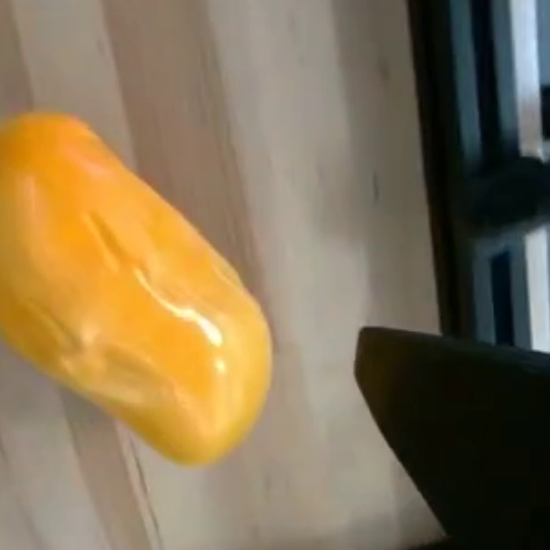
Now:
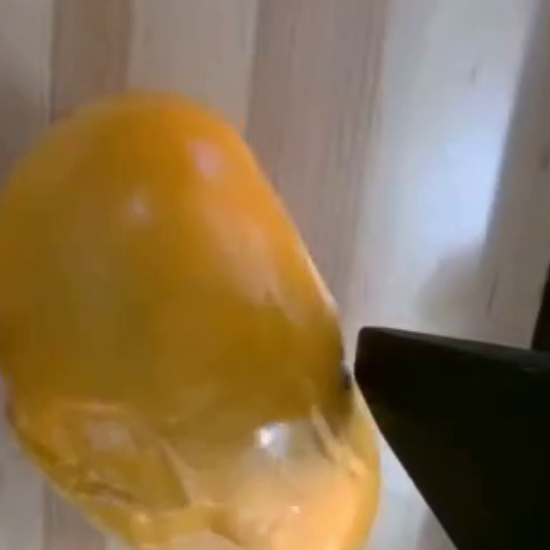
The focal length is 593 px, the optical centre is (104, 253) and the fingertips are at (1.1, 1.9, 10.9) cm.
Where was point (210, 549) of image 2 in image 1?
[115, 380]
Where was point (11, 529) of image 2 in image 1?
[45, 424]
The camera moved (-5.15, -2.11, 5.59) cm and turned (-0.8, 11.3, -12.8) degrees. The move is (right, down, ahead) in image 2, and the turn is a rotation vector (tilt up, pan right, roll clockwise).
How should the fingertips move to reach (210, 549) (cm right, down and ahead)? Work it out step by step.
Same point in image 1: (115, 380)
Lens distortion: small
Corrected for the turn = (115, 380) rotated by (0.8, -11.3, 12.8) degrees = (-30, 360)
Disparity in x = -30 - 210 = -240 px
Pixels from centre = -30 - 104 = -134 px
Depth = (focal length * move right - pixels from centre * move ahead) / disparity = (593 * (-5.15) - (-134) * 5.59) / (-240) = (-3053.95 - (-749.06)) / (-240) = -2304.89 / (-240) = 9.6 cm
Right of the camera = (x - centre x) * depth / focal length = (210 - 104) * 9.6 / 593 = 1.7 cm
Down from the camera = (y - centre y) * depth / focal length = (549 - 253) * 9.6 / 593 = 4.8 cm
From the fingertips = (right, down, depth) - fingertips = (1.7, 4.8, 9.6) - (1.1, 1.9, 10.9) = (0.6, 2.9, -1.3) cm
Between the fingers? no
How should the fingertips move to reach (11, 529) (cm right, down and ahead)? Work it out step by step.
Same point in image 1: (45, 424)
Lens distortion: small
Corrected for the turn = (45, 424) rotated by (0.8, -11.3, 12.8) degrees = (-114, 391)
Disparity in y = 391 - 529 = -138 px
Pixels from centre = 391 - 253 = 138 px
Depth = (focal length * move down - pixels from centre * move ahead) / disparity = (593 * (-2.11) - 138 * 5.59) / (-138) = (-1251.23 - 771.42) / (-138) = -2022.65 / (-138) = 14.7 cm
Right of the camera = (x - centre x) * depth / focal length = (11 - 104) * 14.7 / 593 = -2.3 cm
Down from the camera = (y - centre y) * depth / focal length = (529 - 253) * 14.7 / 593 = 6.8 cm
From the fingertips = (right, down, depth) - fingertips = (-2.3, 6.8, 14.7) - (1.1, 1.9, 10.9) = (-3.4, 4.9, 3.8) cm
Between the fingers? no
